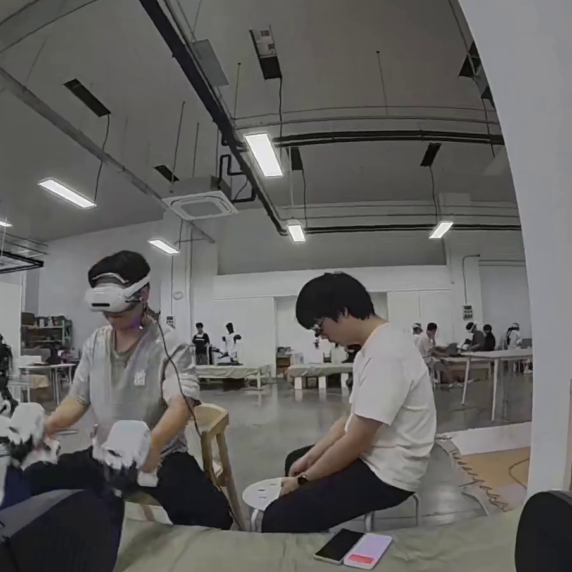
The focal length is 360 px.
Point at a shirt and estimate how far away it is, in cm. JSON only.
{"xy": [391, 386], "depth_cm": 102.6}
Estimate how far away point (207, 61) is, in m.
4.399
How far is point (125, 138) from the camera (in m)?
6.113
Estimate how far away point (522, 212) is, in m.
1.332
